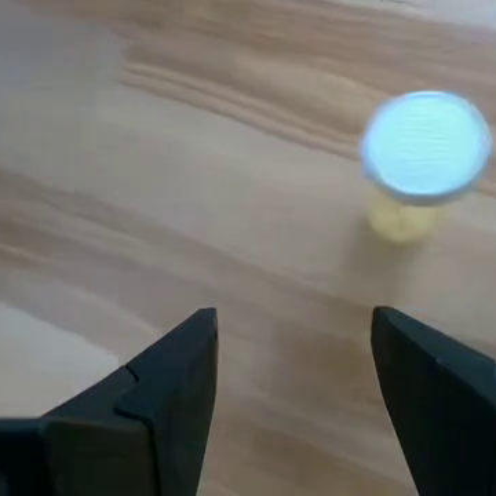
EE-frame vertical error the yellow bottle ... up 0.04 m
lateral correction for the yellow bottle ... right
